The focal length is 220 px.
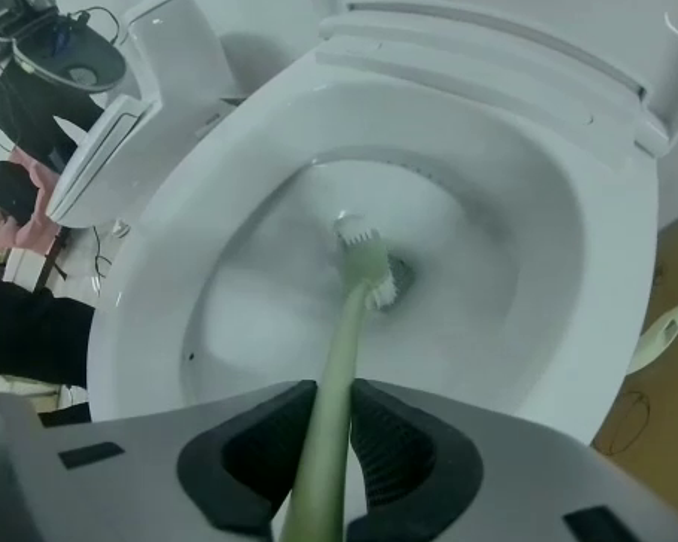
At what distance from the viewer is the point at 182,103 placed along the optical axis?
45.7 centimetres

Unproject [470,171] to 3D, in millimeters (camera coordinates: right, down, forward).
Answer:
(121, -91, 181)

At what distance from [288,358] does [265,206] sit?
19.6 cm

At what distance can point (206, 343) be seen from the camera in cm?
25.0

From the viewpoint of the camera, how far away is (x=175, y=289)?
18.8 centimetres

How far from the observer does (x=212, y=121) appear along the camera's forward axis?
10.65 inches

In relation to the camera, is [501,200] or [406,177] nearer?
[501,200]

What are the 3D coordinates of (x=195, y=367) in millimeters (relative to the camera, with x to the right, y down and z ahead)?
(-171, 115, 231)

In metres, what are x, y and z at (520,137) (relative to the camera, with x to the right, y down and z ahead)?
(0.129, -0.094, 0.120)

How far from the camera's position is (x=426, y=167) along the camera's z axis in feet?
0.745

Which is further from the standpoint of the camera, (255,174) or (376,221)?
(376,221)

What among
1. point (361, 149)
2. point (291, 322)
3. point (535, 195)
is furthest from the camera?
point (291, 322)

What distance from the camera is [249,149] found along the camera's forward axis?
7.56 inches

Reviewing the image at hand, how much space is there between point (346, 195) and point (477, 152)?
0.565 ft

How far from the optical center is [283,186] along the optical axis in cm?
25.9

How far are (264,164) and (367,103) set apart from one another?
11.7 cm

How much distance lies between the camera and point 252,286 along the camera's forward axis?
281mm

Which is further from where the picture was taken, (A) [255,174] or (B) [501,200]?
(A) [255,174]

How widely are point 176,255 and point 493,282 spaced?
322mm

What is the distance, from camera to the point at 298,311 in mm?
307

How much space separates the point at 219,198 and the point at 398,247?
0.252m

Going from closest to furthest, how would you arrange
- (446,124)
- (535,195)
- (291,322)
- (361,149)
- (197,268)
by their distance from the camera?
(535,195)
(446,124)
(197,268)
(361,149)
(291,322)

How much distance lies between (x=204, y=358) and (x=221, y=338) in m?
0.032
